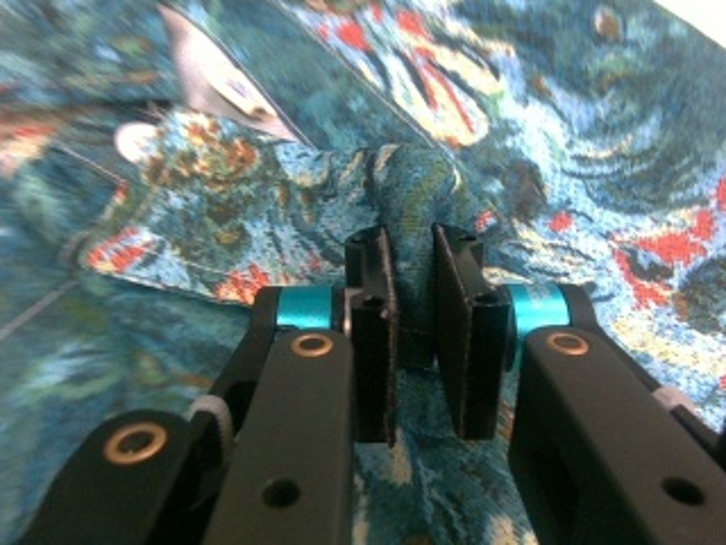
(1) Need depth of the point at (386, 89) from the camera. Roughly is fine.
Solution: about 14 centimetres
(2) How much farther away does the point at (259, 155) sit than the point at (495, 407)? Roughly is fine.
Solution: about 2 centimetres
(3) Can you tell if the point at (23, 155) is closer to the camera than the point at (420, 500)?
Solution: no
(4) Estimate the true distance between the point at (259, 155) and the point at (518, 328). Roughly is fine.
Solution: about 7 centimetres
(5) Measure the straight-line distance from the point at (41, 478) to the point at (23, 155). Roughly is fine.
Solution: about 8 centimetres
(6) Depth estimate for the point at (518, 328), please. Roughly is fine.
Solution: about 8 centimetres
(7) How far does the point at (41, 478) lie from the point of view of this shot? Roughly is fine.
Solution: about 10 centimetres
